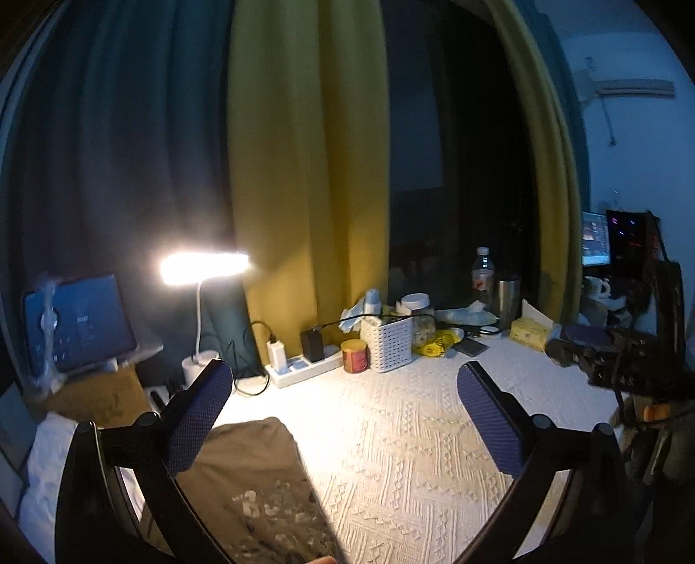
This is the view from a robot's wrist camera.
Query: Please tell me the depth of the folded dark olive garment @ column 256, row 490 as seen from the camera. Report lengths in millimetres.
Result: 260
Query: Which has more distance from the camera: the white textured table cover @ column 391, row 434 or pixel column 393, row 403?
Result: pixel column 393, row 403
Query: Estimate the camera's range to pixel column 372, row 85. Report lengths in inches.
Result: 16.8
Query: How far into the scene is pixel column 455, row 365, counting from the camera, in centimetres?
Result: 55.3
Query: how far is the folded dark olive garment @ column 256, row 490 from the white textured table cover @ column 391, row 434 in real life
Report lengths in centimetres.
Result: 22.6
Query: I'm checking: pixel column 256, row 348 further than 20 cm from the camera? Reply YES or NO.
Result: YES
